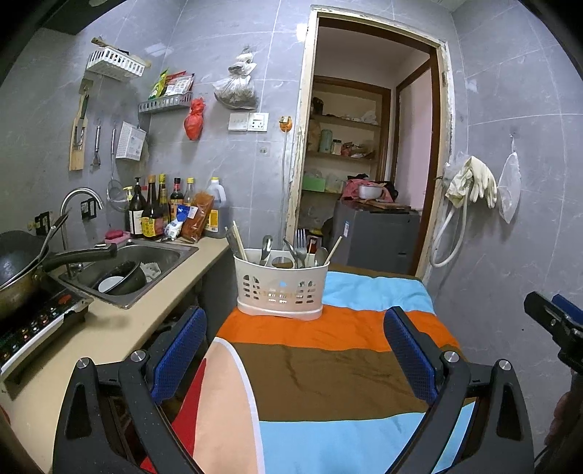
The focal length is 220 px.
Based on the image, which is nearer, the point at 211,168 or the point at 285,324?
the point at 285,324

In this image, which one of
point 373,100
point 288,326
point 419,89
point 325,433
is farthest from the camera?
point 373,100

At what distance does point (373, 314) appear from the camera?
49.9 centimetres

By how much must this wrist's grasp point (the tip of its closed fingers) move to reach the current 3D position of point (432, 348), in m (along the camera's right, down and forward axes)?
(0.057, 0.006, -0.059)

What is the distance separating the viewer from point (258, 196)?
0.95m

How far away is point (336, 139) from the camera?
6.797 ft

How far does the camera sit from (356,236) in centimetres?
134.7

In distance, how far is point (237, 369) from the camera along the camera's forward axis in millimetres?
314

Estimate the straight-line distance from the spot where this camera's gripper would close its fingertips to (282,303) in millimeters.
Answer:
324

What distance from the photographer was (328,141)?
2.04m

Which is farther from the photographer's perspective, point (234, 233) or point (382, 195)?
point (382, 195)

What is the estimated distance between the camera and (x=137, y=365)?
59mm

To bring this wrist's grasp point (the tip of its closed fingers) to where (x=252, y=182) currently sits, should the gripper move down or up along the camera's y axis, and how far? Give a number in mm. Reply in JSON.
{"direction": "up", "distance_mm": 311}

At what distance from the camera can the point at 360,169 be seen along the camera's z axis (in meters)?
2.11

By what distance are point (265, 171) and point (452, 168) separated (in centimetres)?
84.4

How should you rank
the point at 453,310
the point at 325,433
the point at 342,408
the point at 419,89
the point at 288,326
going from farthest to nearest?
the point at 419,89
the point at 453,310
the point at 288,326
the point at 342,408
the point at 325,433

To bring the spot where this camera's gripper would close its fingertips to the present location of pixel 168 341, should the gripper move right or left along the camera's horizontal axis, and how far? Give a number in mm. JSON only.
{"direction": "left", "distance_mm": 52}

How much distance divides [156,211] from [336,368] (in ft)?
2.78

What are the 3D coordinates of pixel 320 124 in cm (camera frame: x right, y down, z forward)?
(28.1, -124.6, 204.0)

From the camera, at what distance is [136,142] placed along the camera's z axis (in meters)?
0.72

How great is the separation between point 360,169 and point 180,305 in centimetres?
208.9

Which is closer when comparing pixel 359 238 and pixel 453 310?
pixel 453 310

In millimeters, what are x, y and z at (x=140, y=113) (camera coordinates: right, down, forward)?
(-727, -632, 737)

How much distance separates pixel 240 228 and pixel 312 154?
57.80 inches

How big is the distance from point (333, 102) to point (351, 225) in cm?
148.9

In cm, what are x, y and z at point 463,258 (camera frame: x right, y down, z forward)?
(81.8, 5.8, 84.5)

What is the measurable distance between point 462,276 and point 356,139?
176.5 cm
